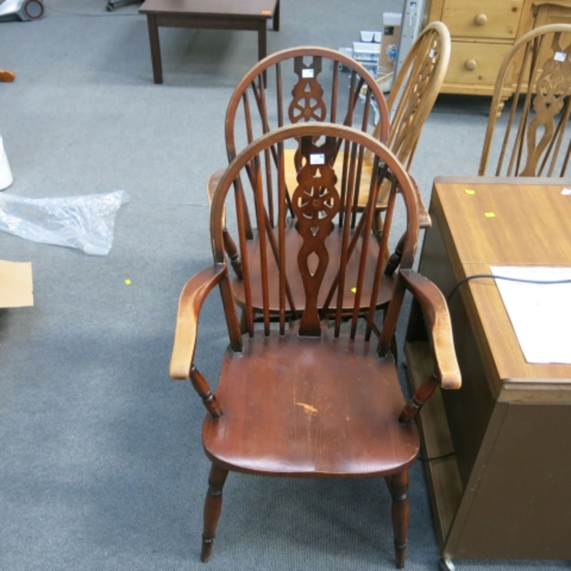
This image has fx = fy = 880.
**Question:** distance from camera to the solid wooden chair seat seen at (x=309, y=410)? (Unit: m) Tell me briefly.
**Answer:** Approximately 2.17 meters.

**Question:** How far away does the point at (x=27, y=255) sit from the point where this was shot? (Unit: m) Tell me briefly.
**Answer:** About 3.37 meters from the camera.

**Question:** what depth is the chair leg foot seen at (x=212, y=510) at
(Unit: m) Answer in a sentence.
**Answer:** The depth is 2.23 meters.

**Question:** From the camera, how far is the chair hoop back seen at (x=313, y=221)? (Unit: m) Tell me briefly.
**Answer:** Roughly 2.13 meters from the viewpoint.

